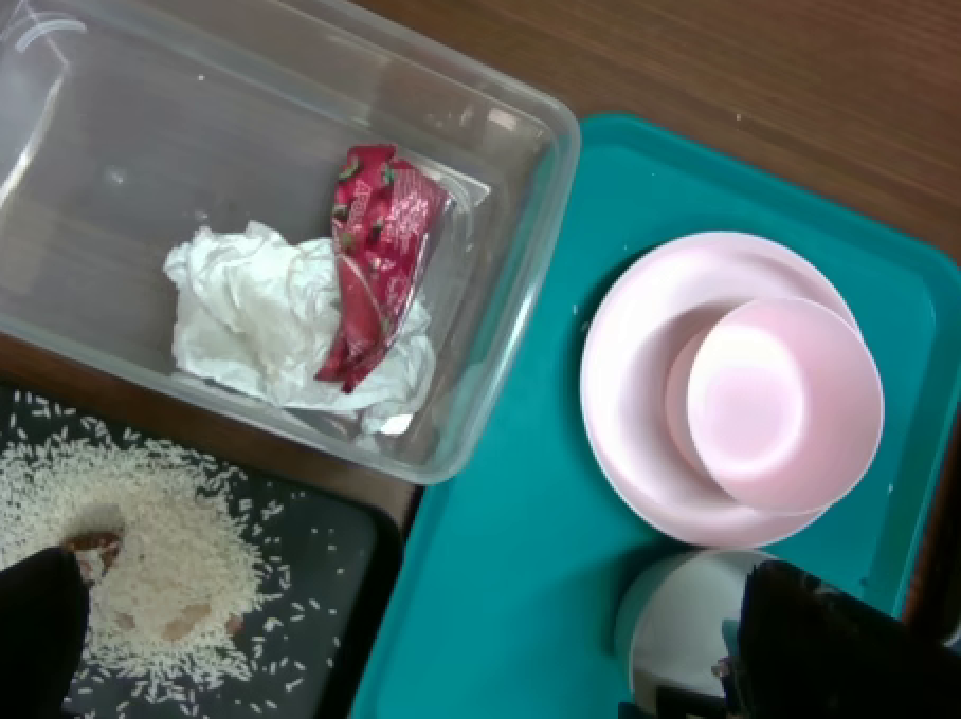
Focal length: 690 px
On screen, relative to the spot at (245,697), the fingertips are higher.
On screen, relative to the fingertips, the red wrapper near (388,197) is higher.
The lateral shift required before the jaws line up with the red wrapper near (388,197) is 0.015m left.
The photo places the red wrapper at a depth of 0.359m.
